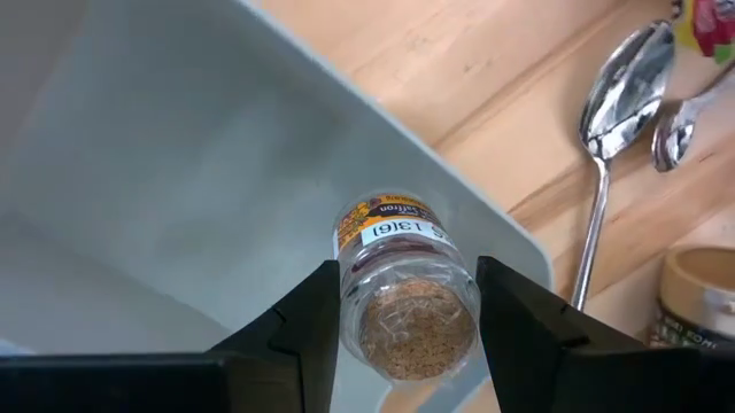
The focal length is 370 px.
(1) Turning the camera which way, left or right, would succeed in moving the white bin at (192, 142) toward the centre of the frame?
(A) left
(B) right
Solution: (A)
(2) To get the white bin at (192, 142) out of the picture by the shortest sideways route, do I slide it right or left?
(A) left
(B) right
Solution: (A)
